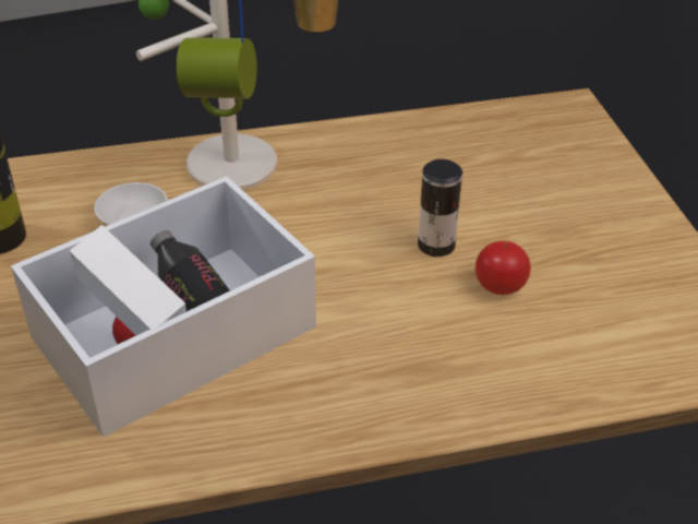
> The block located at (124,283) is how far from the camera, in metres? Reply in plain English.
Somewhere near 1.2 m.
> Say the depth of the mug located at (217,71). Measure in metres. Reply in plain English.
Approximately 1.3 m.
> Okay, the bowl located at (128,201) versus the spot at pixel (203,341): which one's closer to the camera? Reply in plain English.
The closer one is the spot at pixel (203,341).
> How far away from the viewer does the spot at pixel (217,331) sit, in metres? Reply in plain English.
I'd estimate 1.2 m.
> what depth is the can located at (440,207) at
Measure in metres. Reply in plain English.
Roughly 1.4 m.
